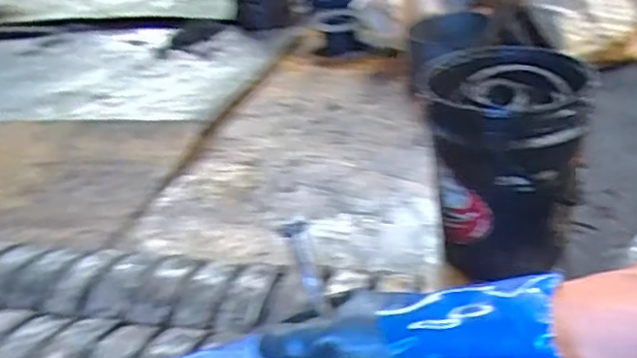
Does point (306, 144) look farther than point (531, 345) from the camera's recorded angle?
Yes

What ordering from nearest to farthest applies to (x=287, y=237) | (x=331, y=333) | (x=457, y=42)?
1. (x=331, y=333)
2. (x=287, y=237)
3. (x=457, y=42)

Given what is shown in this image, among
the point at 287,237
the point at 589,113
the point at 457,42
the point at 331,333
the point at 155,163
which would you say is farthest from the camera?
the point at 457,42

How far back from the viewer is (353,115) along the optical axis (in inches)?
78.88

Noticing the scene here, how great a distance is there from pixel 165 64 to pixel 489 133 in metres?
2.012

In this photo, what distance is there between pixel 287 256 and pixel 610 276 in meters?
1.009

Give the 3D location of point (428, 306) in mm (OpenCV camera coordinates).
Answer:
(68, 79, 370)

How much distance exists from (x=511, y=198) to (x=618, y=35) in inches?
66.41

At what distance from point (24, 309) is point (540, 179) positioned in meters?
0.885

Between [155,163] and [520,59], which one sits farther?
[155,163]

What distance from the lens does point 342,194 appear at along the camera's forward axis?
5.025 ft

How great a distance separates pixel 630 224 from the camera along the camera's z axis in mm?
1324

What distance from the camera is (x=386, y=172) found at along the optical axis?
163.0 centimetres

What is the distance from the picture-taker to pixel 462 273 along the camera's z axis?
1158 millimetres

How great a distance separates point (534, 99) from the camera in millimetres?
1163

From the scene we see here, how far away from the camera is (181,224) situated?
1.515 metres

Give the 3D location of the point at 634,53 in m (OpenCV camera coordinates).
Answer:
(1.262, -0.501, 2.297)

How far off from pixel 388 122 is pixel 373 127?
0.229 ft

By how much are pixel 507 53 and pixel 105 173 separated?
1.194 m

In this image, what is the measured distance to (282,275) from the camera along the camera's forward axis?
39.02 inches

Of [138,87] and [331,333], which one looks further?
[138,87]

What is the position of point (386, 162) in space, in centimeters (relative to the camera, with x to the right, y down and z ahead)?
(19.0, -4.6, 168.0)

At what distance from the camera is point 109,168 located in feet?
6.043
